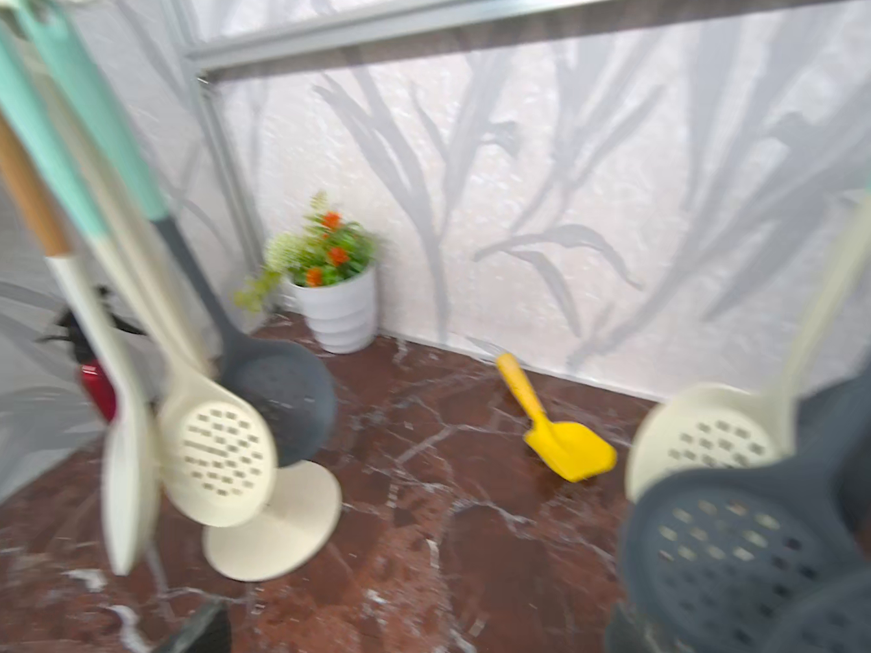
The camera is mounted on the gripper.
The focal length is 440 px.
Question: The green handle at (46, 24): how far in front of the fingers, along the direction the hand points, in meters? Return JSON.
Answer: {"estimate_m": 0.194}

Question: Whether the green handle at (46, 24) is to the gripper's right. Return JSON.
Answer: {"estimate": false}

